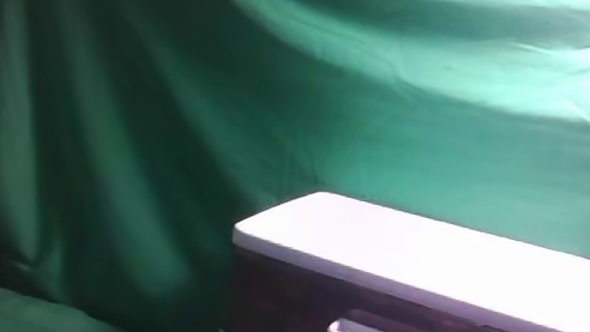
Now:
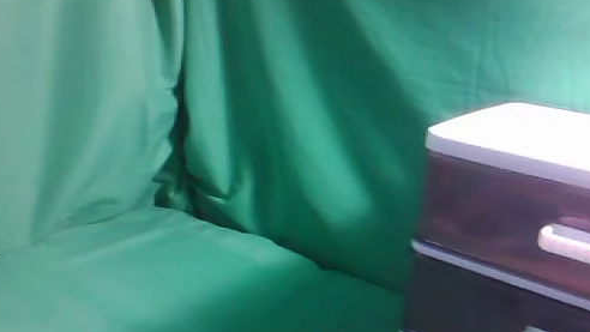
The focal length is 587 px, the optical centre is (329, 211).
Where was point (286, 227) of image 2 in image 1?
[99, 298]
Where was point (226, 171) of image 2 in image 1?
[33, 238]
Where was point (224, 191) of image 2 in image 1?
[30, 257]
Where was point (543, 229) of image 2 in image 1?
[332, 324]
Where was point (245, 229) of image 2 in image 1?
[52, 298]
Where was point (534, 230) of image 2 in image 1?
[325, 323]
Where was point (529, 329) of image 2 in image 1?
out of view
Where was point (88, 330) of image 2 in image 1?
out of view
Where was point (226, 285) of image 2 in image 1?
out of view
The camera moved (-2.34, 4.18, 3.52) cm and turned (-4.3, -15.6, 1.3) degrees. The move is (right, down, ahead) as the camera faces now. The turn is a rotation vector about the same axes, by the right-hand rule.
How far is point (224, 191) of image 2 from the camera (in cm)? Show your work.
Match in image 1: (30, 257)
Lens distortion: small
Corrected for the turn = (30, 257) rotated by (4.3, 15.6, -1.3) degrees = (212, 215)
Parallax in y = 215 − 191 = 24 px
Pixels from centre = 215 − 211 = 4 px
Depth = (focal length × move down − pixels from centre × move ahead) / parallax = (587 × 4.18 − 4 × 3.52) / 24 = (2453.66 − 14.08) / 24 = 2439.58 / 24 = 101.6 cm
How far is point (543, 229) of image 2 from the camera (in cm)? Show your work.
Match in image 1: (332, 324)
Lens distortion: small
Corrected for the turn = (332, 324) rotated by (4.3, 15.6, -1.3) degrees = (497, 280)
Parallax in y = 280 − 229 = 51 px
Pixels from centre = 280 − 211 = 69 px
Depth = (focal length × move down − pixels from centre × move ahead) / parallax = (587 × 4.18 − 69 × 3.52) / 51 = (2453.66 − 242.88) / 51 = 2210.78 / 51 = 43.3 cm
